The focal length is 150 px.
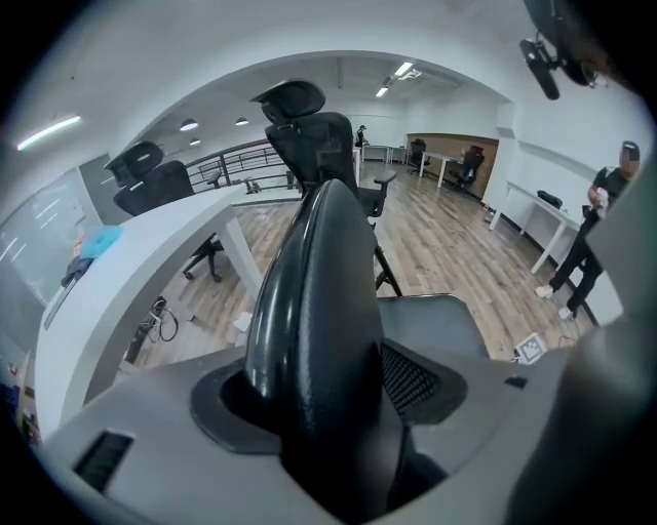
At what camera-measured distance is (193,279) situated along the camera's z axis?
1174 mm

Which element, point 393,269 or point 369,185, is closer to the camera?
point 393,269

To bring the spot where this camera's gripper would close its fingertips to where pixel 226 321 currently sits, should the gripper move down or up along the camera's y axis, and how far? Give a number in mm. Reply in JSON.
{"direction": "down", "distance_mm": 331}

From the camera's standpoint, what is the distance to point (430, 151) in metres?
3.630

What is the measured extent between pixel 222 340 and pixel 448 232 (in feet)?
7.781

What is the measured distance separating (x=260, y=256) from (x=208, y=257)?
47.4cm

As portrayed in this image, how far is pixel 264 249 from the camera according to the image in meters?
1.452

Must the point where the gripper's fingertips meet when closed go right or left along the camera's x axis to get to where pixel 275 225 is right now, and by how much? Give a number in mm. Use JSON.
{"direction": "left", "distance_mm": 692}

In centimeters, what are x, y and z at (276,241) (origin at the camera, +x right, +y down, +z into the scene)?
(-56.3, -23.2, 154.8)

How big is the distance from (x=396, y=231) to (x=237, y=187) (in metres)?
1.579

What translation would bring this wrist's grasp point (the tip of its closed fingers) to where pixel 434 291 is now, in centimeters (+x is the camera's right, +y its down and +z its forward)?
(73.1, 14.6, 86.6)

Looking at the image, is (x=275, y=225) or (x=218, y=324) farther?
(x=275, y=225)

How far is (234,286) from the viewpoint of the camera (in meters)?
1.106

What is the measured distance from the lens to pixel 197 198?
32.0cm

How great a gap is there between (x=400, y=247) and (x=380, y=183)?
27.66 inches

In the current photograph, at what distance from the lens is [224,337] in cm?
79.6

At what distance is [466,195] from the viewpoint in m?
2.832

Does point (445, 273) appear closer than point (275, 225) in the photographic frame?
Yes

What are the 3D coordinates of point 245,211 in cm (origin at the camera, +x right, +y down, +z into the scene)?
(-140.2, -86.2, 229.9)

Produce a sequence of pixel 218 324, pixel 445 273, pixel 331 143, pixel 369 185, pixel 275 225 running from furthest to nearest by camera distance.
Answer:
1. pixel 369 185
2. pixel 275 225
3. pixel 445 273
4. pixel 218 324
5. pixel 331 143

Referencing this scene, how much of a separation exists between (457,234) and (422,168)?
349.3 centimetres

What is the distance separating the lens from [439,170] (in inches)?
136.21

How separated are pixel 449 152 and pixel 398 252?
13.582ft

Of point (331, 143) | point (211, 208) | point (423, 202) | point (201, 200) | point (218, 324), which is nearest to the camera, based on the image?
point (211, 208)

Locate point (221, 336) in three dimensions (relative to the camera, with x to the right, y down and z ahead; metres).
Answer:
(-0.687, 0.459, 0.799)

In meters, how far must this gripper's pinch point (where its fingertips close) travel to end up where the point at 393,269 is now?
1.158

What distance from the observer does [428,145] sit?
3.652 meters
